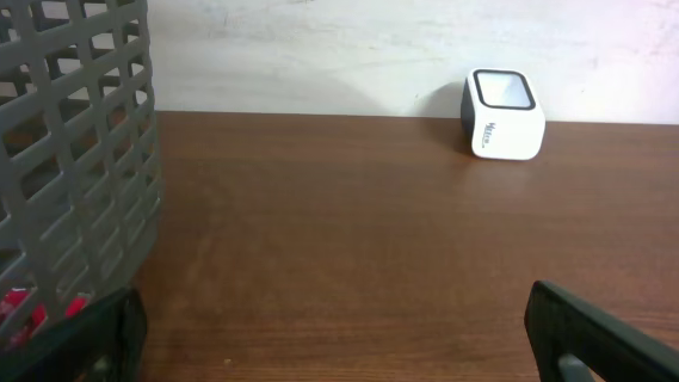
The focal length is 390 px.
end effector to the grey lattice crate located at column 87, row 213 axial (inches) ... 4.6
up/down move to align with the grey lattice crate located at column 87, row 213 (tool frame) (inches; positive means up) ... -1.9
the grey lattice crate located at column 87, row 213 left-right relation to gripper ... left
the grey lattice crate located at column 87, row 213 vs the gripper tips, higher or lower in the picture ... higher
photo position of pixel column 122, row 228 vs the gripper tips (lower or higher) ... higher
